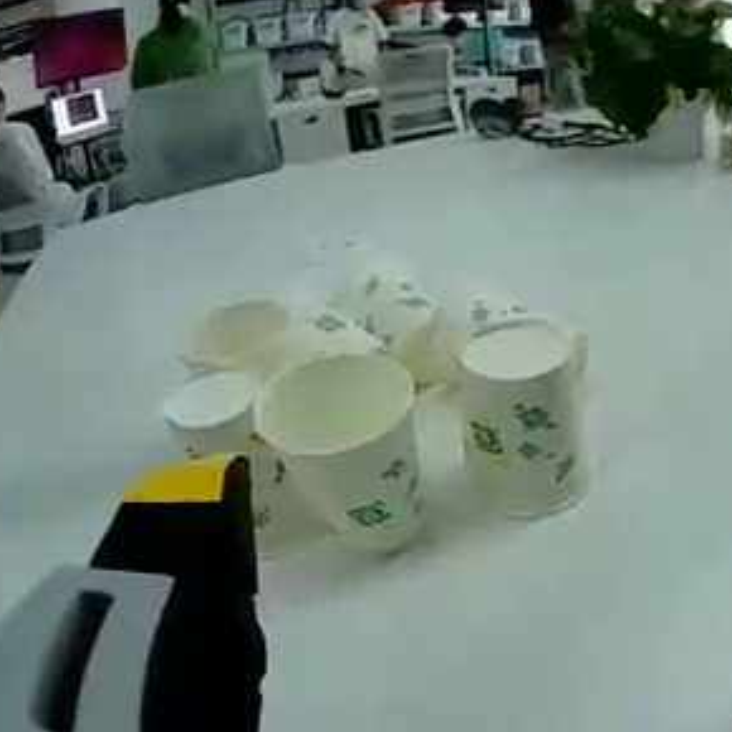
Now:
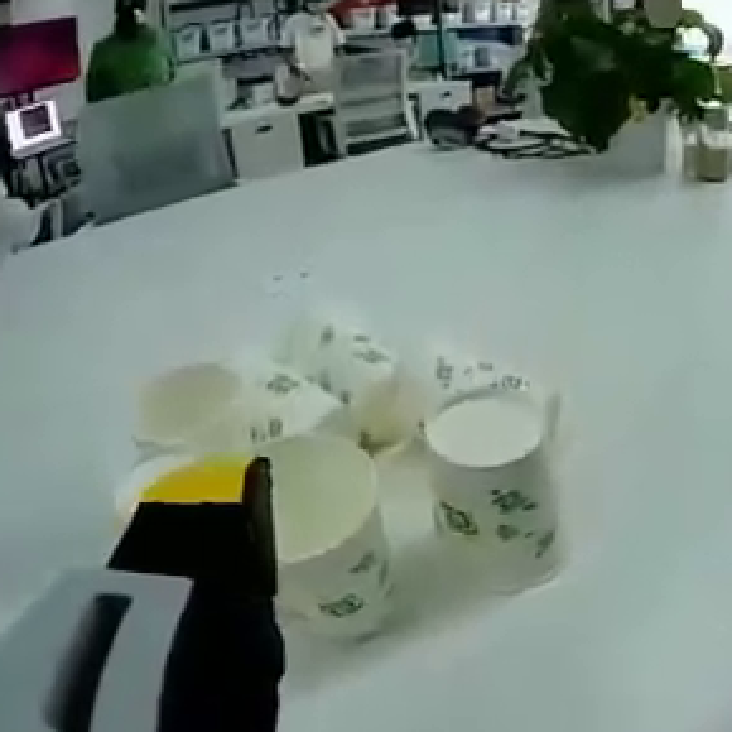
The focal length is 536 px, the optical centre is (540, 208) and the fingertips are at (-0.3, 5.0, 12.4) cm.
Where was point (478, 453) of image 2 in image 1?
[506, 370]
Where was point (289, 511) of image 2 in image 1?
[328, 417]
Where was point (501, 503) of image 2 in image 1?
[524, 419]
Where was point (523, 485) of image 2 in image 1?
[546, 403]
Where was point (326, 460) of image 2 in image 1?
[365, 372]
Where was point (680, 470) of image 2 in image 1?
[700, 418]
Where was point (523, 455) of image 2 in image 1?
[548, 371]
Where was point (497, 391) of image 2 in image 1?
[529, 325]
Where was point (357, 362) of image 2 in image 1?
[400, 307]
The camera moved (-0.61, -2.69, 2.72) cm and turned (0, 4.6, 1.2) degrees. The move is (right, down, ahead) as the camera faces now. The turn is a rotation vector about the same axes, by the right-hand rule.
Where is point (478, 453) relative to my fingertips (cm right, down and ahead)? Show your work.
Match in image 1: (506, 370)
Lens distortion: too large to triangulate
Depth ≈ 19.5 cm
Right of the camera ≈ -2.5 cm
Down from the camera ≈ 9.7 cm
Offset = (right, down, depth) - fingertips = (-2.5, 9.7, 19.5) - (-0.3, 5.0, 12.4) = (-2.2, 4.7, 7.1) cm
If I closed now, would that point be between the fingertips? no
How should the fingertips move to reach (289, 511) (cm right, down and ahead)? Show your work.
Match in image 1: (328, 417)
Lens distortion: too large to triangulate
Depth ≈ 17.1 cm
Right of the camera ≈ -10.0 cm
Down from the camera ≈ 12.1 cm
Offset = (right, down, depth) - fingertips = (-10.0, 12.1, 17.1) - (-0.3, 5.0, 12.4) = (-9.7, 7.1, 4.7) cm
If I closed now, would that point be between the fingertips? no
